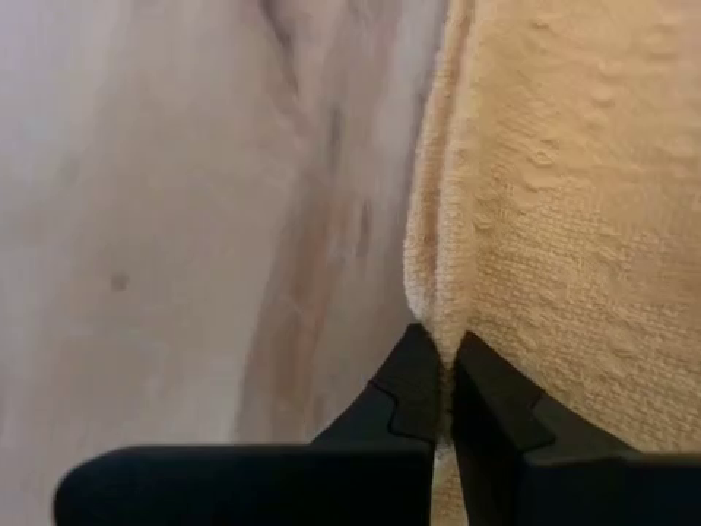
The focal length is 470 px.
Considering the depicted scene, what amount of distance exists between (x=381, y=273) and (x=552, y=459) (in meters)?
0.061

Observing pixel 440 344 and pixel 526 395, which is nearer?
pixel 526 395

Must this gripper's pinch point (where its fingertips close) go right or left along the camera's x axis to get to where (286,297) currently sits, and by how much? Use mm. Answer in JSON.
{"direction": "left", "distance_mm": 36}

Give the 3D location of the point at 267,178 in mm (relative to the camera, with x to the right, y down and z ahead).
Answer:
(-18, -19, 107)

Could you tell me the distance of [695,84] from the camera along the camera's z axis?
0.311 ft

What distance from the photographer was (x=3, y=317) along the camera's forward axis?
0.348ft

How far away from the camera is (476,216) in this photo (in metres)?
0.102

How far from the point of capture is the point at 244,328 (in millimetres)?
108

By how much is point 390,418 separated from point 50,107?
0.315ft

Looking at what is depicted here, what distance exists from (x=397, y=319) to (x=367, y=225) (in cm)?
2.2

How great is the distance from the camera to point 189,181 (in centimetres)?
10.7

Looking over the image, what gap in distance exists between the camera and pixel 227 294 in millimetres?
107

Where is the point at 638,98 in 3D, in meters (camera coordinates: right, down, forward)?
(0.064, -0.036, 0.098)

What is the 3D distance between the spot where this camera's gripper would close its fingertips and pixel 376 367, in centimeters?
1.7

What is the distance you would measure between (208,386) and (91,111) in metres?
0.064

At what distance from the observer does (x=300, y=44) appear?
10.6 cm

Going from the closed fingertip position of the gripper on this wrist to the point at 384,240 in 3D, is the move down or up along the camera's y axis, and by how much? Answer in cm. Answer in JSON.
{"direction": "up", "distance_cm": 2.4}

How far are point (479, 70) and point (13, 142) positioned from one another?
3.92 inches

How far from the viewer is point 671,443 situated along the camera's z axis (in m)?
0.093

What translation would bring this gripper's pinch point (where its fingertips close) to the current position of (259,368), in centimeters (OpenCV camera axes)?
(-4.2, 0.5, 0.0)

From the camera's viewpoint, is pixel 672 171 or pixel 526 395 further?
pixel 672 171

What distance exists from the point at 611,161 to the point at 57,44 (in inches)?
4.76

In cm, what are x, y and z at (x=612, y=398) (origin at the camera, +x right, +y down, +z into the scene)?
(5.7, 2.9, 9.7)

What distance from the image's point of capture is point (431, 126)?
10.4 cm
